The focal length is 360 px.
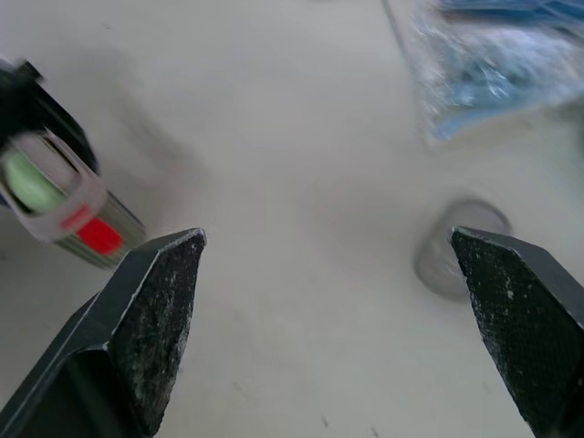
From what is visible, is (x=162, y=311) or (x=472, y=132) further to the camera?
(x=472, y=132)

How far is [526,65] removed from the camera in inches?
11.41

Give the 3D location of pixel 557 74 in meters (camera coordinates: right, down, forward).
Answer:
(0.200, -0.110, 0.268)

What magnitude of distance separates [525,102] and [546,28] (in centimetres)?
8.2

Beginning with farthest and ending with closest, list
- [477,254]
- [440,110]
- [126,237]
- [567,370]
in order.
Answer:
[440,110] > [126,237] > [477,254] > [567,370]

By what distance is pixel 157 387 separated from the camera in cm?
6.8

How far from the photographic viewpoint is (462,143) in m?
0.278

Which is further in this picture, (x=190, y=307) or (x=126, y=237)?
(x=126, y=237)

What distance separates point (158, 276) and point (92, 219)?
156mm

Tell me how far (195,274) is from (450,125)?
262 mm

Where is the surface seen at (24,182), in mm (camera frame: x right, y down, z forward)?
(-139, -19, 180)

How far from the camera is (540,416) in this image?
6.5 cm

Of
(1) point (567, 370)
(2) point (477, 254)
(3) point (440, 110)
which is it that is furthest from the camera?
(3) point (440, 110)

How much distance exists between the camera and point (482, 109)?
0.291 meters

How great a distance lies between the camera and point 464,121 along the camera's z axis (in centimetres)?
28.8

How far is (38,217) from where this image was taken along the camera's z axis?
0.179 m

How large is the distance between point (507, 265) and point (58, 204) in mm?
198

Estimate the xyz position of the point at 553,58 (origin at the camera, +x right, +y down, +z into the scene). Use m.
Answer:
(0.203, -0.126, 0.277)

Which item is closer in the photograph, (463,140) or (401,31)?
(463,140)

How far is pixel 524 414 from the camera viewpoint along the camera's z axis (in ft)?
0.230

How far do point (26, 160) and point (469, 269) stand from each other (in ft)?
0.693

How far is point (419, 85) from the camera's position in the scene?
0.313 m
